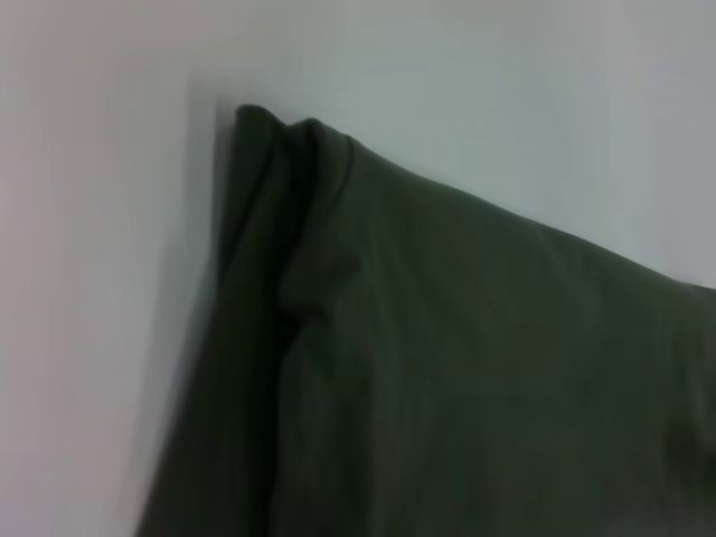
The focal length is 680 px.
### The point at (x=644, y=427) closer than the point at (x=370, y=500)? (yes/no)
no

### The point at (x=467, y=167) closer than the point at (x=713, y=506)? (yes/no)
yes

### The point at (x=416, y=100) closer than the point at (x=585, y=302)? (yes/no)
yes

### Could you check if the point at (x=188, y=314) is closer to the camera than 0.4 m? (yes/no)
yes

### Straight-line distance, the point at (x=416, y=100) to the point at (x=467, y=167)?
0.043 m

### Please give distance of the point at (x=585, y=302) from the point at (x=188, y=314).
0.265 m

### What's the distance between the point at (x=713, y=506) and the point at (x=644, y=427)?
0.106 m

